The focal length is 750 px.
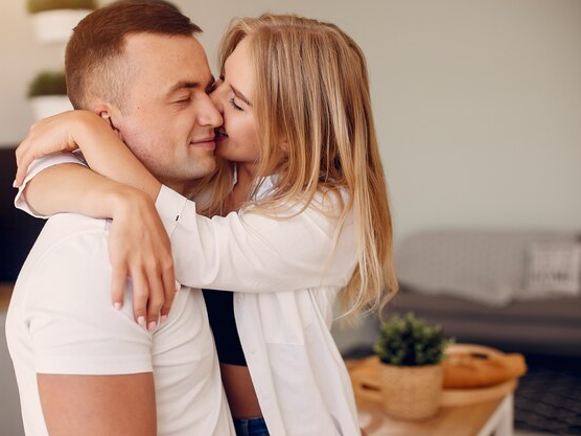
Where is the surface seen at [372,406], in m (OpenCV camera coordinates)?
(0.27, 0.61, 2.44)

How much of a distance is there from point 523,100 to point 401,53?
3.38 ft

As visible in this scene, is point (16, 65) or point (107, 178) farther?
point (16, 65)

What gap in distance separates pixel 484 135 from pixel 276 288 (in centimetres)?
485

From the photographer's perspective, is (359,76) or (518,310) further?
(518,310)

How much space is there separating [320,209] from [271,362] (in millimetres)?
297

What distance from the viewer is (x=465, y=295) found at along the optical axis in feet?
16.8

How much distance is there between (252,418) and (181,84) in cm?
64

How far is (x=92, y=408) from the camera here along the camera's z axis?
954 mm

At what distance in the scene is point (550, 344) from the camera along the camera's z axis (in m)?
5.19

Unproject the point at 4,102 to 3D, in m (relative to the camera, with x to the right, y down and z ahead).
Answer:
(-1.48, -0.60, 3.85)

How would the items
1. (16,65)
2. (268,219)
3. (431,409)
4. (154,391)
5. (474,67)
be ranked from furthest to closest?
1. (474,67)
2. (16,65)
3. (431,409)
4. (268,219)
5. (154,391)

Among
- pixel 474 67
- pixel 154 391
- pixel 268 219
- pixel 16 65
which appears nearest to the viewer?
pixel 154 391

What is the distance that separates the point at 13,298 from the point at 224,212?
61 cm

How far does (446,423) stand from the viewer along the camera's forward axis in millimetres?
2256

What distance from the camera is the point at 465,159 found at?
19.4 feet

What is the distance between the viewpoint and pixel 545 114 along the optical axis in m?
5.69

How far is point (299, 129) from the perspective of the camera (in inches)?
57.0

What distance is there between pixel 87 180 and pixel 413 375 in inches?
56.8

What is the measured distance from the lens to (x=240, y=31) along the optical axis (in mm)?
1547

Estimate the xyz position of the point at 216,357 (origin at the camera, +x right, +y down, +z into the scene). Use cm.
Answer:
(-12, 23, 126)

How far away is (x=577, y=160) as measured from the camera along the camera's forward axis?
18.5 feet

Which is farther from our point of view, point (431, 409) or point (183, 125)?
point (431, 409)
